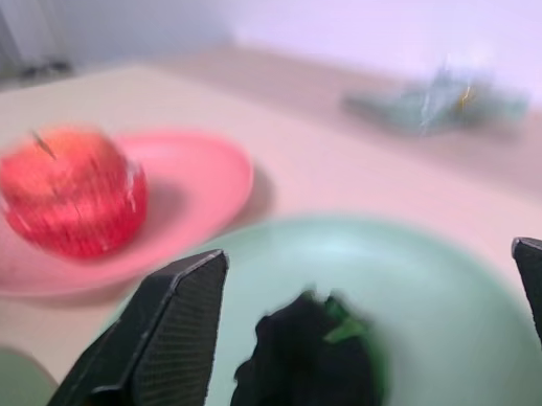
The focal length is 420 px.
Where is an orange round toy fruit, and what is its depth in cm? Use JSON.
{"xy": [74, 195], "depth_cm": 22.3}
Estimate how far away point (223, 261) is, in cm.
9.9
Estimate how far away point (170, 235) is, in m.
0.27
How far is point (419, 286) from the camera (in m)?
0.22
